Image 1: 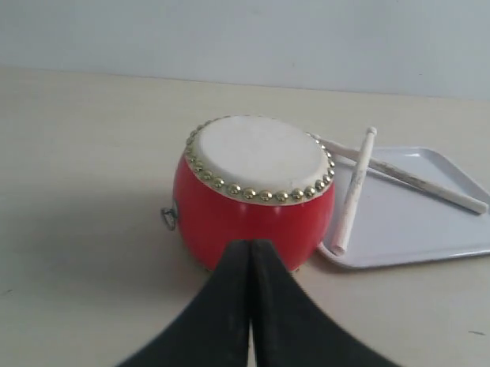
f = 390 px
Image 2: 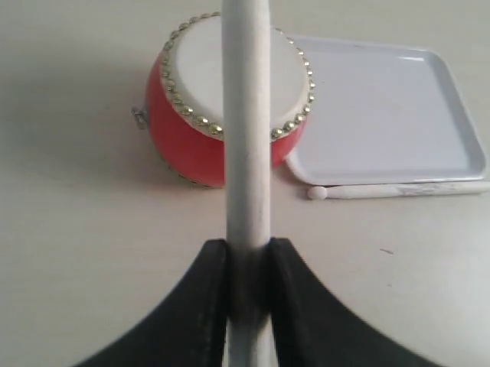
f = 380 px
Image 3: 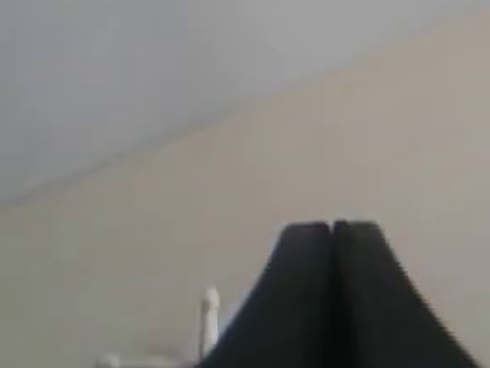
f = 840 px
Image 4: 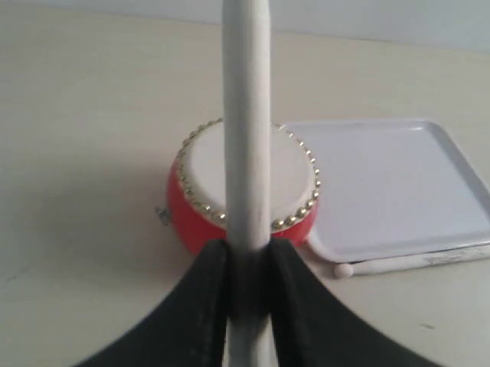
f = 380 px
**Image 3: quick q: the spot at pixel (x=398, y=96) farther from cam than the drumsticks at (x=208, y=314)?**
yes

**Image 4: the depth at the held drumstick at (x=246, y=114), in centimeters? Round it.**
About 11 cm from the camera.

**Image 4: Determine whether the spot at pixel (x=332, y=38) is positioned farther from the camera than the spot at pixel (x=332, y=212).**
yes

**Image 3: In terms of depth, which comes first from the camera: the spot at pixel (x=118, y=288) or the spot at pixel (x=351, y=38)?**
Closer: the spot at pixel (x=118, y=288)

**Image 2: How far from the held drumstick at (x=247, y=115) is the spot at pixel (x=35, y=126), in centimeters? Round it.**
Close to 30 cm.

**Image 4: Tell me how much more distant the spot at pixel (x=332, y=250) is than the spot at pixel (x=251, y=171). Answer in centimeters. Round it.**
29 cm more distance.

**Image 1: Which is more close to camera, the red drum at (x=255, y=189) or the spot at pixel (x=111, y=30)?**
That's the red drum at (x=255, y=189).

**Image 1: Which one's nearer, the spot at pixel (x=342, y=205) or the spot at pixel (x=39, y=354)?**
The spot at pixel (x=39, y=354) is closer.

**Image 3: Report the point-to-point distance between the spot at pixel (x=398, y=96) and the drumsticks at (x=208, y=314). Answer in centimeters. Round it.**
It comes to 34 cm.

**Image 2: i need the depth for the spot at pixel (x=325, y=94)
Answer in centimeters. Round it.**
Roughly 44 cm from the viewpoint.

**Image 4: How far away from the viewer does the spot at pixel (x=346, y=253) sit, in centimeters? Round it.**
Maybe 39 cm.

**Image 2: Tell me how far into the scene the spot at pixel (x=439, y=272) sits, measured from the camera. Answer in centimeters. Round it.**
It's 38 cm away.

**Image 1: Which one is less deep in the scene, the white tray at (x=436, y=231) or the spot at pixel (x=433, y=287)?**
The spot at pixel (x=433, y=287) is closer.

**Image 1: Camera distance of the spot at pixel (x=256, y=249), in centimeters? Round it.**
It's roughly 11 cm from the lens.

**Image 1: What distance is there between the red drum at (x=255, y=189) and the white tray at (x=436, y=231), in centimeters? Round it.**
Around 26 cm, point to point.

